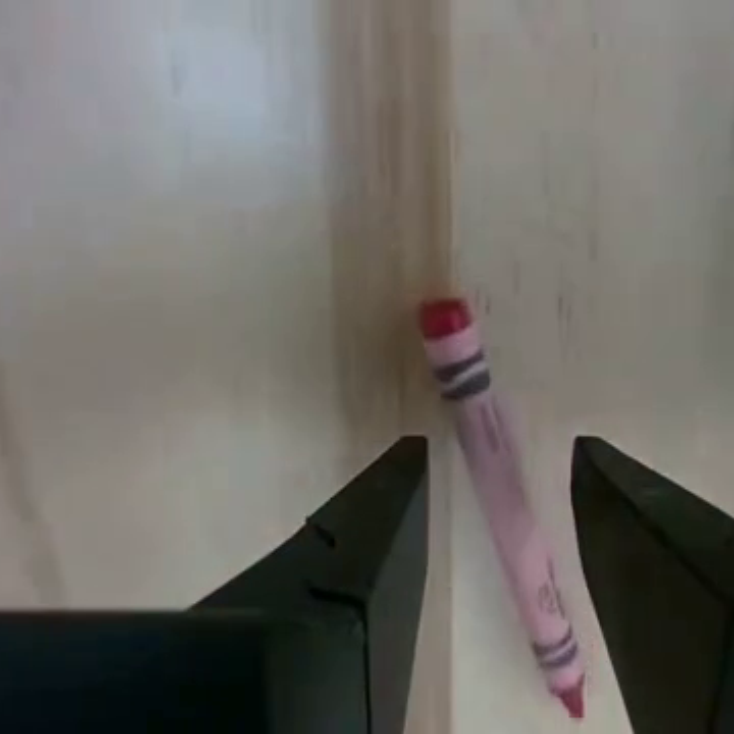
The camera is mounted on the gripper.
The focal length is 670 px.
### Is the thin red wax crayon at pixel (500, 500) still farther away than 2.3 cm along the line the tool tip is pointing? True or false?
False.

